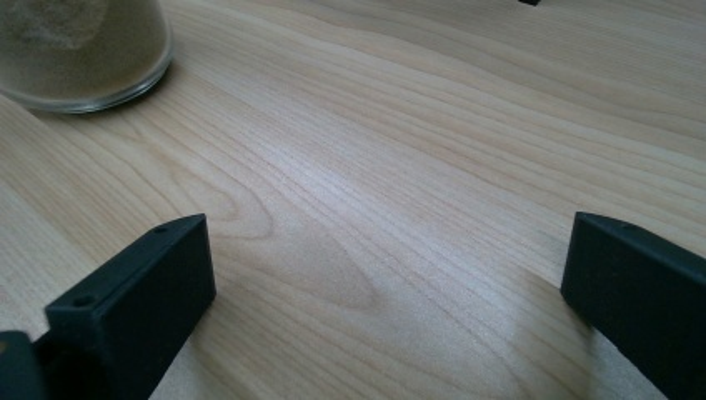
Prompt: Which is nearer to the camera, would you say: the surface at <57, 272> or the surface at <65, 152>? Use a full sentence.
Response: Between the surface at <57, 272> and the surface at <65, 152>, the one more in the foreground is the surface at <57, 272>.

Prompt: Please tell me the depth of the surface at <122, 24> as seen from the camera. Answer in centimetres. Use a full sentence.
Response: The surface at <122, 24> has a depth from the camera of 16.1 cm.

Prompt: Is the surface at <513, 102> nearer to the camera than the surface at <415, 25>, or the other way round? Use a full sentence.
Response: The nearer to the camera, of the surface at <415, 25> and the surface at <513, 102>, is the surface at <513, 102>.

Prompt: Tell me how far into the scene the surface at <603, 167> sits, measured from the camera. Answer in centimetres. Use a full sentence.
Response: In camera coordinates, the surface at <603, 167> has a depth of 15.7 cm.

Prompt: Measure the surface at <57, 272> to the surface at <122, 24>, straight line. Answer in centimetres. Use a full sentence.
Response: Going straight from the surface at <57, 272> to the surface at <122, 24> covers 11.0 cm.

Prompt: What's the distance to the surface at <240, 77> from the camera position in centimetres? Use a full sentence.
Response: The camera is separated from the surface at <240, 77> by 19.7 cm.

